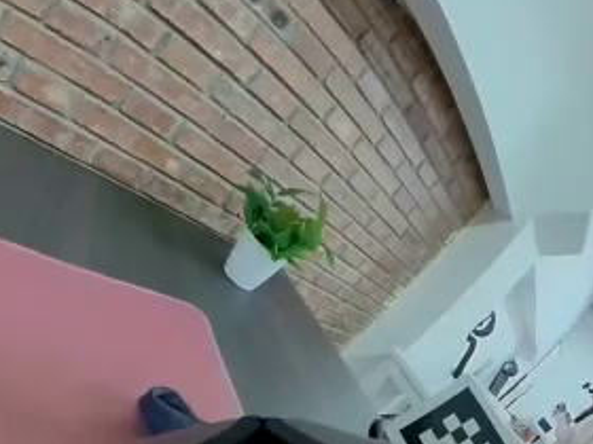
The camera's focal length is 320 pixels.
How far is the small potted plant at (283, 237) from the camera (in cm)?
58.5
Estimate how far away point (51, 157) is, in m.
0.479
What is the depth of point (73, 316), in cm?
28.4
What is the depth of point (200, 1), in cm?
44.9
